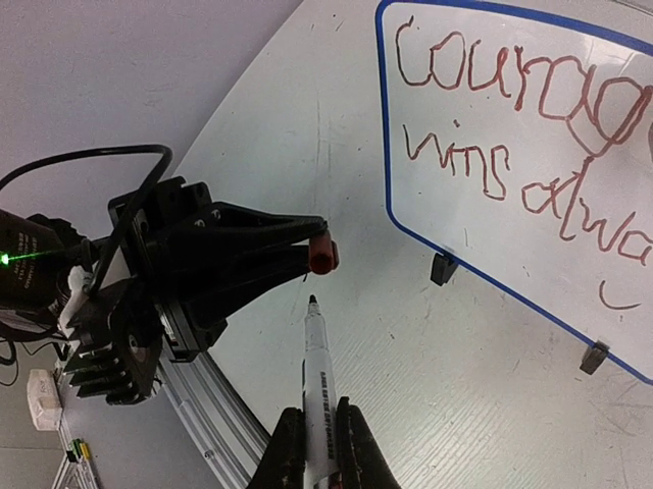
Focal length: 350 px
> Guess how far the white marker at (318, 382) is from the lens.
100mm
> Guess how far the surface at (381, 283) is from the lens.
352mm
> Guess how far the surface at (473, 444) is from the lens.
259mm
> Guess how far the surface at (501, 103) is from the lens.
180mm
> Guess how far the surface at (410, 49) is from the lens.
208mm
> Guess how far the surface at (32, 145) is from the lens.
435mm
